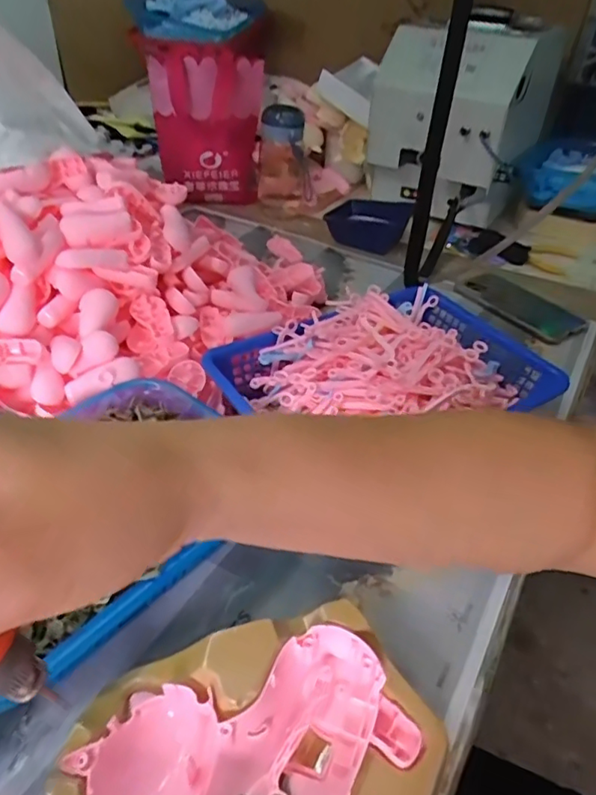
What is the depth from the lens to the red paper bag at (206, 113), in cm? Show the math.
Edge pixels: (197, 43), (197, 202)
Actual size parallel to the image plane ≈ 25.9 cm
Size in pixels = 202 - 43 = 159 px
Focal length ≈ 550 px
Depth = focal length * actual size / size in pixels = 550 * 25.9 / 159 = 89.6 cm
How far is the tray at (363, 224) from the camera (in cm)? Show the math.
Edge pixels: (323, 217), (407, 223)
Actual size parallel to the image plane ≈ 13.5 cm
Size in pixels = sqrt((407 - 323)^2 + (223 - 217)^2) = 84 px
Depth = focal length * actual size / size in pixels = 550 * 13.5 / 84 = 88.4 cm
